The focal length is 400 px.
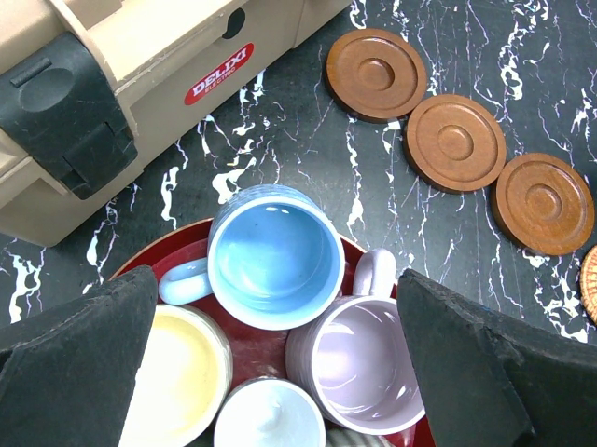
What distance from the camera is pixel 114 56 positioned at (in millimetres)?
195

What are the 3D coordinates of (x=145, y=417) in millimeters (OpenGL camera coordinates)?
(-95, -120, -243)

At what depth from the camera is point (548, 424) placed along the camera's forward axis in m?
0.067

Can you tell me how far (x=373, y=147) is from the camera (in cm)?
41.5

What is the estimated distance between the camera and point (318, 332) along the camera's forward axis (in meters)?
0.268

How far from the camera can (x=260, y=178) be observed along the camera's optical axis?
1.266ft

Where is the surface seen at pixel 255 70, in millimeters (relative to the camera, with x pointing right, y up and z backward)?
(-42, 147, -387)

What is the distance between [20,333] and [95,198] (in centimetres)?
26.3

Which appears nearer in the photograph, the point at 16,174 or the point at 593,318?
the point at 16,174

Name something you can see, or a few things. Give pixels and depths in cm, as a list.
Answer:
- light blue mug (271, 253): 33.3 cm
- mauve mug (356, 364): 33.6 cm

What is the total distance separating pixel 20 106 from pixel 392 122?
1.132ft

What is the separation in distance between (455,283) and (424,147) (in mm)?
139

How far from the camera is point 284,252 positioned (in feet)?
1.074

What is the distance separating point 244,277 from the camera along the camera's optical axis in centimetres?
33.0

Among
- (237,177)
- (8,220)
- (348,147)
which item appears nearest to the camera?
(8,220)

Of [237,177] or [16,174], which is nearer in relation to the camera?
[16,174]

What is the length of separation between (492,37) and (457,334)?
1.605 feet

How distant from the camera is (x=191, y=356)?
0.257 meters
